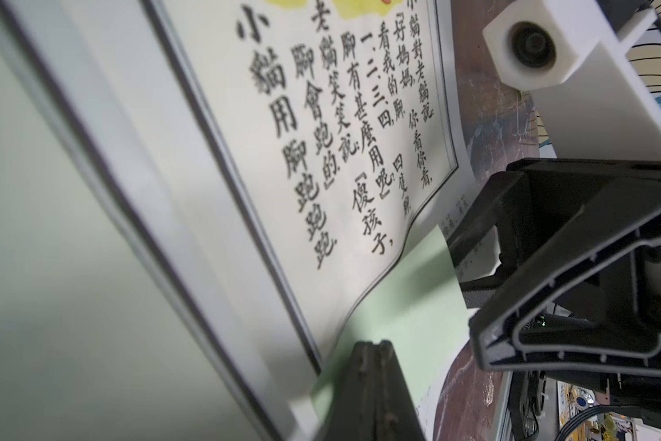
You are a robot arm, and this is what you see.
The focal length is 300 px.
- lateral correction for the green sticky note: Right.
